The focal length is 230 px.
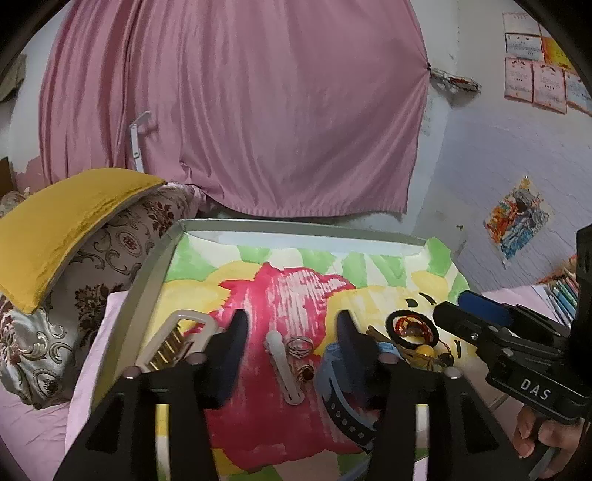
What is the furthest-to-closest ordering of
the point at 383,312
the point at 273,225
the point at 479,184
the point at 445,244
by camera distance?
1. the point at 445,244
2. the point at 479,184
3. the point at 273,225
4. the point at 383,312

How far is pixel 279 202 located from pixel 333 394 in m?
1.18

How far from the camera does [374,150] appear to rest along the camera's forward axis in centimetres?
106.9

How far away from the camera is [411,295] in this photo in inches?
9.23

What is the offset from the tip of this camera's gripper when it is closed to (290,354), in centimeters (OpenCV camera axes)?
(-0.1, 3.7, 2.8)

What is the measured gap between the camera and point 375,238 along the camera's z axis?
293 mm

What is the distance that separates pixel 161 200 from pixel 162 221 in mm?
99

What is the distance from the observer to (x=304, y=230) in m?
0.27

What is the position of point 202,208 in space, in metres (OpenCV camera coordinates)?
(-0.460, -0.255, 1.084)

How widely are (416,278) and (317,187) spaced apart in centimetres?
100.4

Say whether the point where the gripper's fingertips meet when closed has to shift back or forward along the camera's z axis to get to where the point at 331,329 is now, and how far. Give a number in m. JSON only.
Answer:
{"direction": "forward", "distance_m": 0.053}

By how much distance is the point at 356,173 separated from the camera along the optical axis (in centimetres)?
113.9

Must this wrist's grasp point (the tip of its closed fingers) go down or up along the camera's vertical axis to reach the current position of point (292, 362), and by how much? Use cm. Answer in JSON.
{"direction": "down", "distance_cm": 4.1}

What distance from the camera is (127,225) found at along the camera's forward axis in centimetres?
46.3

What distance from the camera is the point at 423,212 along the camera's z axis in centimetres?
131.8

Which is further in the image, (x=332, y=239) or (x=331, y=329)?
(x=332, y=239)

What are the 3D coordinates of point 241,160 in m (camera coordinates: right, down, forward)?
(-0.263, -0.498, 1.063)

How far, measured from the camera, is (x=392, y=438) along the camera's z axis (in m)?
0.04

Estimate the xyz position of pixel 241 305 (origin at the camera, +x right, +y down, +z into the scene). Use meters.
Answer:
(-0.044, 0.041, 0.191)

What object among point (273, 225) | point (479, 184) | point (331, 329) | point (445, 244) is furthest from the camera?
point (445, 244)

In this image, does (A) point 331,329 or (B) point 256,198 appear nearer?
(A) point 331,329

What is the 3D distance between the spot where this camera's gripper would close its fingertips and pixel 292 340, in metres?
0.05

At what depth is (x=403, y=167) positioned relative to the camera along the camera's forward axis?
1.13 metres

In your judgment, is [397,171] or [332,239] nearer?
[332,239]

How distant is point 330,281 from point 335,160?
102.0cm

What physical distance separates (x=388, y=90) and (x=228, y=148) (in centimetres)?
88.6

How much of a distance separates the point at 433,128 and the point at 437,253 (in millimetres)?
1248
